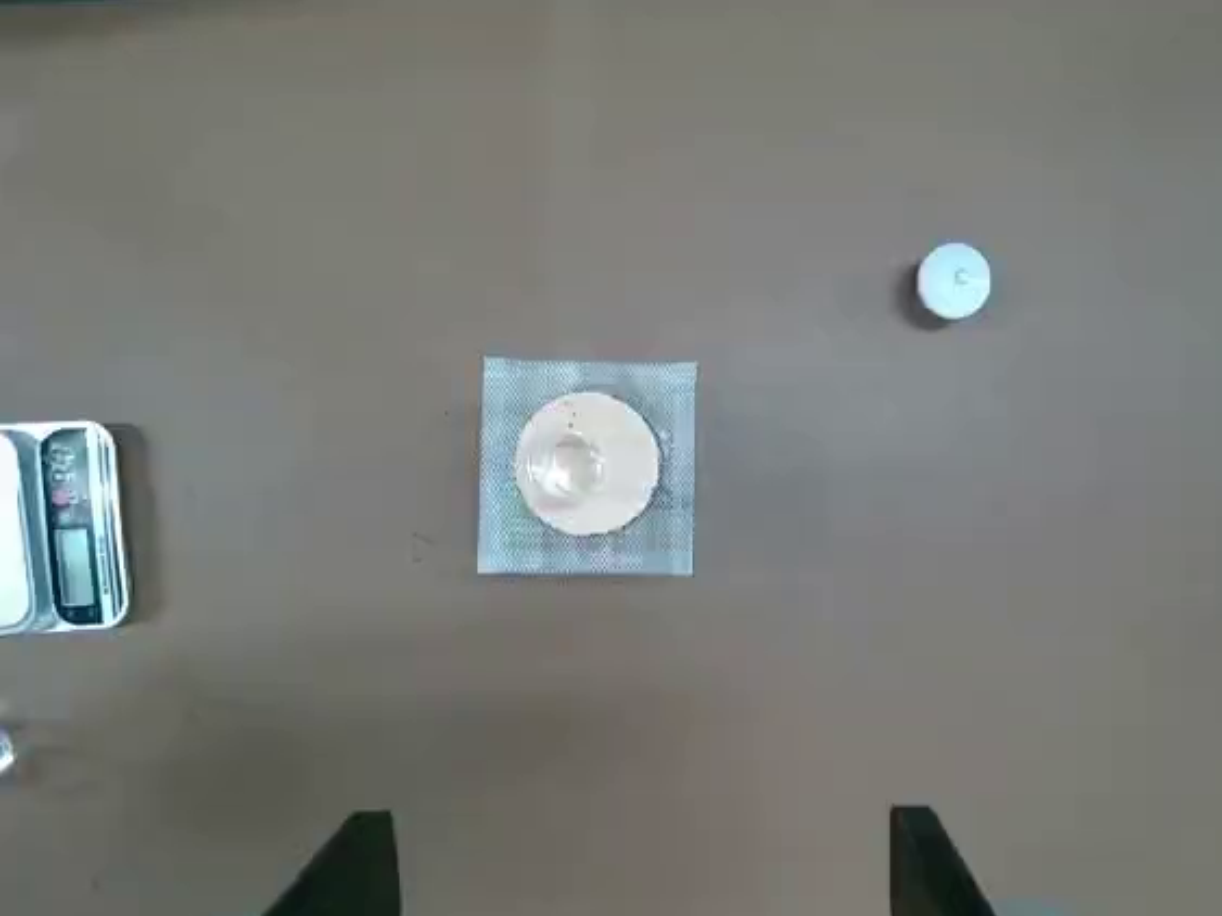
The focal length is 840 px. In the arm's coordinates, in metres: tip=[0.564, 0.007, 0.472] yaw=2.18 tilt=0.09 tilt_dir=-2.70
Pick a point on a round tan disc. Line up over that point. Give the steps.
Round tan disc: pixel (589, 465)
Spot straight below the gripper: (679, 577)
Gap right in the image ≈ -0.050 m
Gap up in the image ≈ 0.077 m
Image right, in the arm's axes = (cos(yaw), sin(yaw)) = (cos(2.18), sin(2.18)) = (-0.572, 0.820)
Image up, in the arm's axes = (-sin(yaw), cos(yaw)) = (-0.820, -0.572)
Move = gap right × image right + gap up × image up = -0.050 × (-0.572, 0.820) + 0.077 × (-0.820, -0.572) = (-0.035, -0.085) m
Target = tip + move = (0.564, 0.007) + (-0.035, -0.085) = (0.529, -0.078) m
Length of the move = √((-0.035)² + (-0.085)²) = 0.092 m
Lined up already (within 0.02 m)? 0.092 ≥ 0.02, so no
